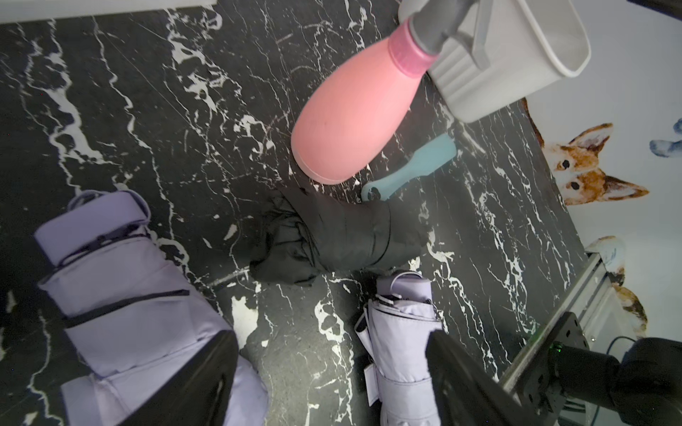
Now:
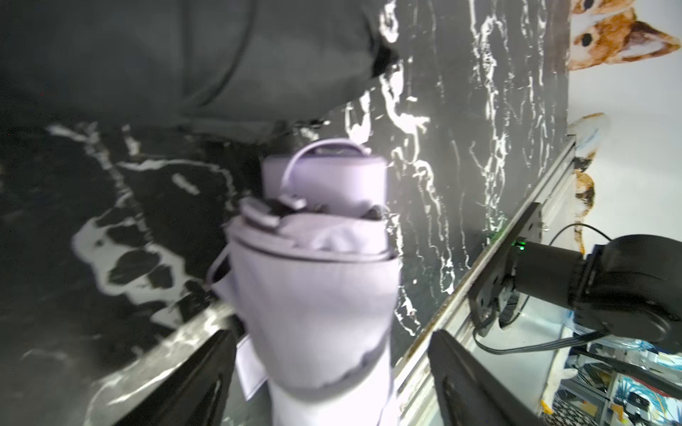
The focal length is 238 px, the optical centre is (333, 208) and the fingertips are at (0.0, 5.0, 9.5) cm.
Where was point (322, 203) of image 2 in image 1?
[406, 297]
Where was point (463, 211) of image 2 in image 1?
[492, 313]
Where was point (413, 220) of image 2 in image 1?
[454, 316]
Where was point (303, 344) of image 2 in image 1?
[404, 355]
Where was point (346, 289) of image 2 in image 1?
[420, 331]
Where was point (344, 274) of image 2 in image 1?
[418, 324]
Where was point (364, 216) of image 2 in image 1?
[424, 302]
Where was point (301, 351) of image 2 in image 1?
[403, 359]
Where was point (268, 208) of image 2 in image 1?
[386, 297]
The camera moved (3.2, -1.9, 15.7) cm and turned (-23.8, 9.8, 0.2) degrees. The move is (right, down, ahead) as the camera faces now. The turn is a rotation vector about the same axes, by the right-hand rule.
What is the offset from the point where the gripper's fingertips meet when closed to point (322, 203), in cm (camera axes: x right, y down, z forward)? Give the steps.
Match in image 1: (406, 297)
Lens distortion: small
Corrected for the turn = (406, 297) rotated by (23.8, -9.8, -0.2) degrees = (360, 193)
Disparity in x = 360 - 322 = 38 px
Pixels from centre = 360 - 333 = 27 px
Depth = (focal length * move right - pixels from centre * move ahead) / disparity = (238 * 3.2 - 27 * 15.7) / 38 = (761.6 - 423.9) / 38 = 337.7 / 38 = 8.9 cm
Right of the camera = (x - centre x) * depth / focal length = (322 - 333) * 8.9 / 238 = -0.4 cm
Down from the camera = (y - centre y) * depth / focal length = (203 - 208) * 8.9 / 238 = -0.2 cm
From the fingertips = (right, down, depth) - fingertips = (-0.4, -0.2, 8.9) - (0.0, 5.0, 9.5) = (-0.4, -5.2, -0.6) cm
Between the fingers? no
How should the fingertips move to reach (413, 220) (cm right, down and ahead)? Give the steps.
Match in image 1: (454, 316)
Lens distortion: small, but non-square pixels can throw off triangulation
Depth ≈ 19.2 cm
Right of the camera = (x - centre x) * depth / focal length = (413 - 333) * 19.2 / 238 = 6.5 cm
Down from the camera = (y - centre y) * depth / focal length = (220 - 208) * 19.2 / 238 = 1.0 cm
From the fingertips = (right, down, depth) - fingertips = (6.5, 1.0, 19.2) - (0.0, 5.0, 9.5) = (6.5, -4.0, 9.7) cm
Between the fingers? no
